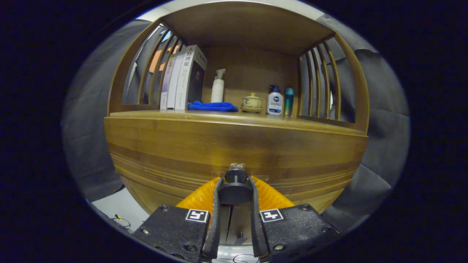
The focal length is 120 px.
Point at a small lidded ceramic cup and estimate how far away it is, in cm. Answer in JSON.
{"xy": [252, 102], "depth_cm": 39.3}
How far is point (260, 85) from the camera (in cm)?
45.2
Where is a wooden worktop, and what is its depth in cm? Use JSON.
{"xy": [153, 114], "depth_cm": 12.4}
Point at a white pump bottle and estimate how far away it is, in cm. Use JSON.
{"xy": [218, 87], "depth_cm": 40.2}
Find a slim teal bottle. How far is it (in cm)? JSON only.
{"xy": [289, 98], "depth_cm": 43.9}
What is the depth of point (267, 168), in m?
0.132
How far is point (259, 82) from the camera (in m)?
0.449
